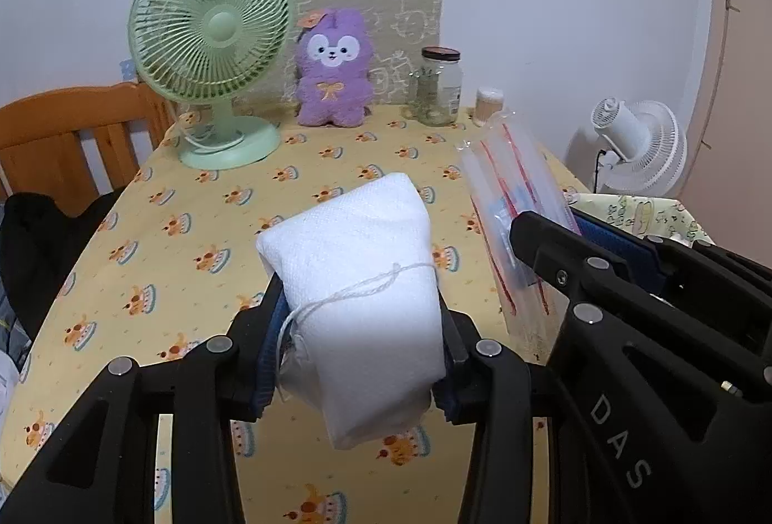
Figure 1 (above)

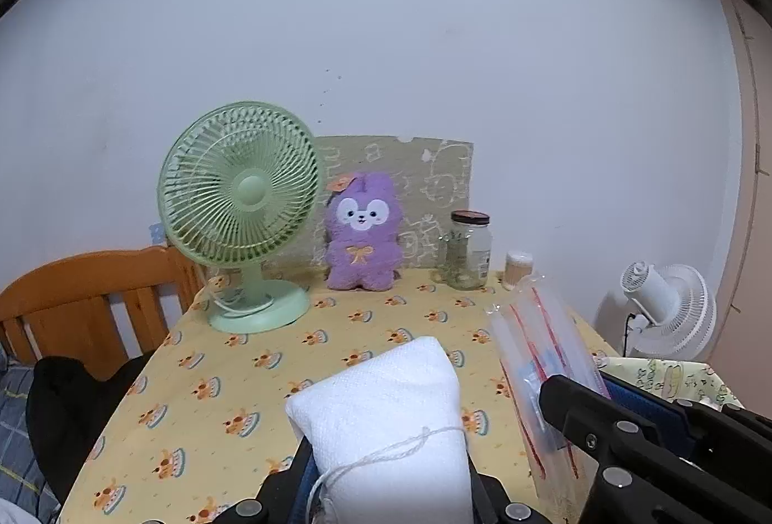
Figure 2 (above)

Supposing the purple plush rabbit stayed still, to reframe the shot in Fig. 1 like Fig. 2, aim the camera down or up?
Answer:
up
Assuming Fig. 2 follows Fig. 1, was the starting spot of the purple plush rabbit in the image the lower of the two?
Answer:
no
